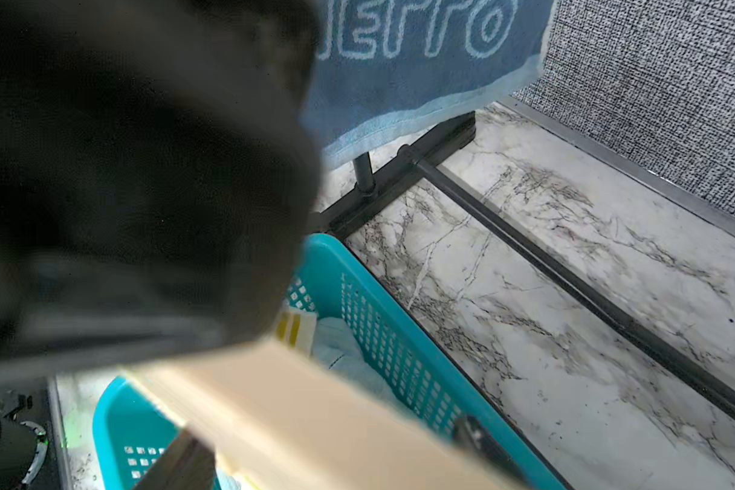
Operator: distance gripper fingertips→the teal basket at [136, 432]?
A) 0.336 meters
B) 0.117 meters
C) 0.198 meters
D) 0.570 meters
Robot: A)
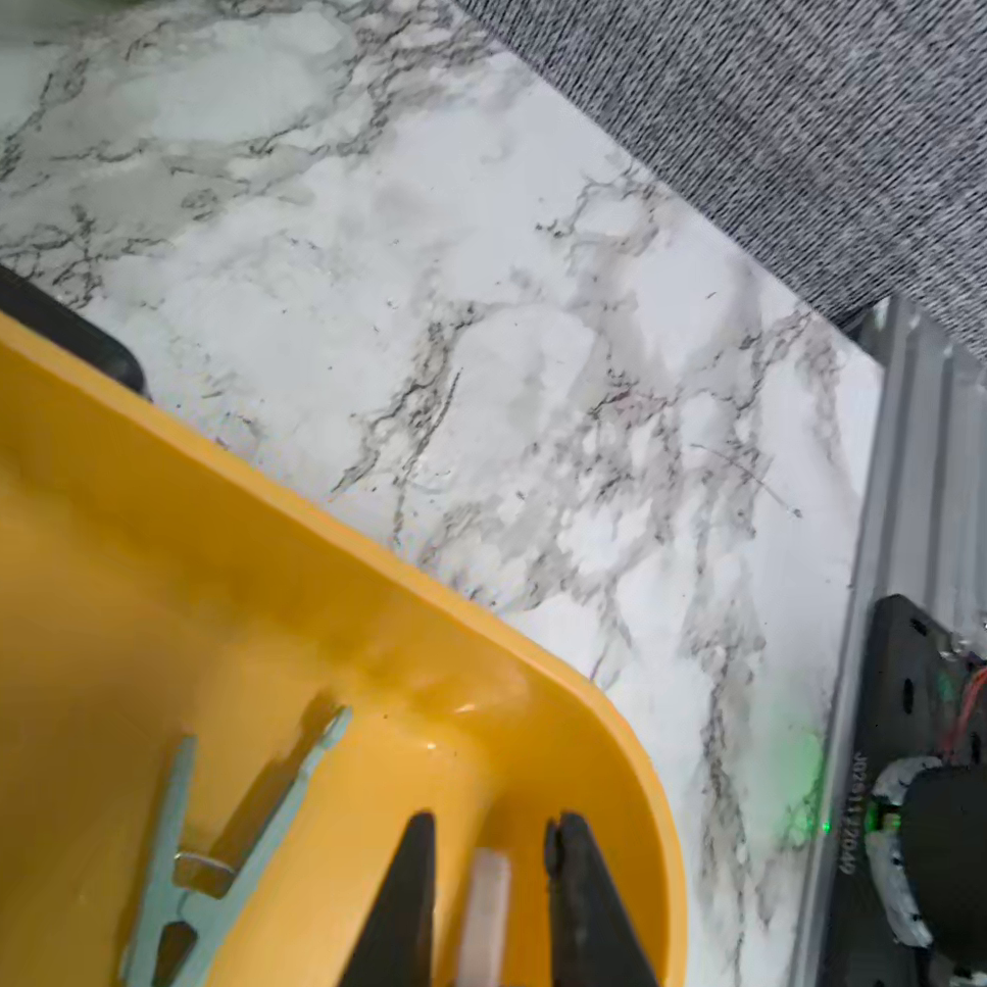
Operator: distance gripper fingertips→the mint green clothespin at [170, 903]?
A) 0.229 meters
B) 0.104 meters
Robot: B)
